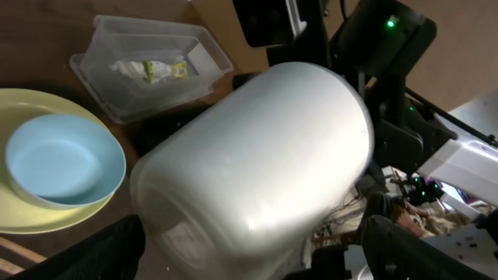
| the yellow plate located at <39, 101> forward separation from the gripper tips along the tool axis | 24 centimeters |
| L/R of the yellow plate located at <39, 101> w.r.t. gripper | Left |
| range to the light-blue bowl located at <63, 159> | 32 centimeters |
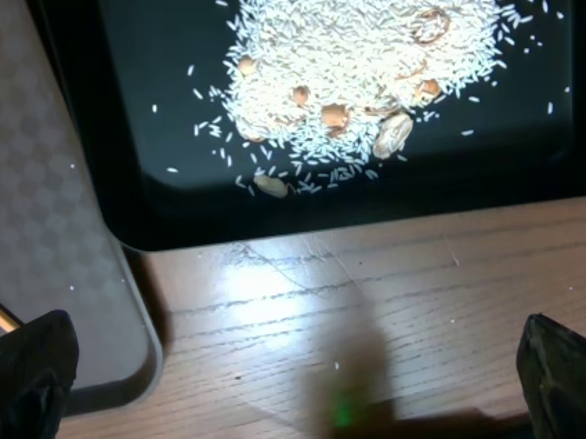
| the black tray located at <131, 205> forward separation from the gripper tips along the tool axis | 16 centimeters |
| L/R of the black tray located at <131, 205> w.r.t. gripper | Left |
